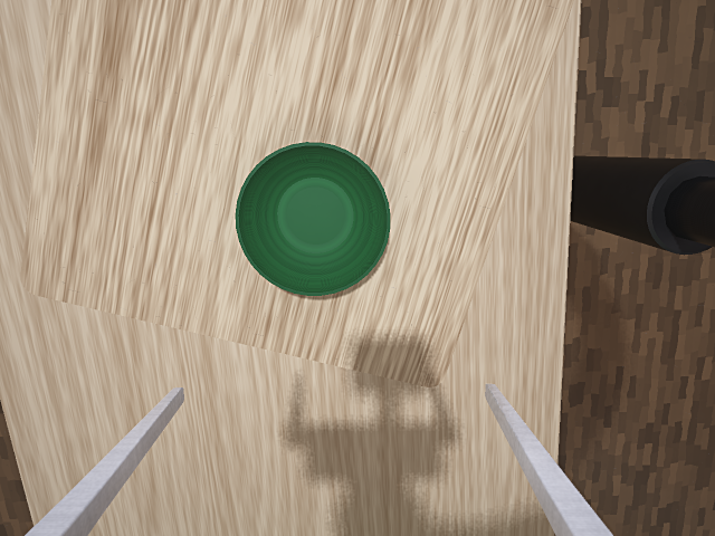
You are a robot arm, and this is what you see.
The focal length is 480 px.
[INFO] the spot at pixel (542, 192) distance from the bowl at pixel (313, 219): 221 mm
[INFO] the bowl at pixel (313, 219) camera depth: 453 mm
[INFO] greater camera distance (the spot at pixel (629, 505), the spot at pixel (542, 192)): The spot at pixel (629, 505)
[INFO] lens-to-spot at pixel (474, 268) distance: 474 mm
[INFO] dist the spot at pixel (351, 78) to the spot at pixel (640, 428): 1228 mm
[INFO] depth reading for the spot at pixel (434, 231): 464 mm
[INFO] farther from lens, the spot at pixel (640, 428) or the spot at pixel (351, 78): The spot at pixel (640, 428)
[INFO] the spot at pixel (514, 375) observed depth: 504 mm
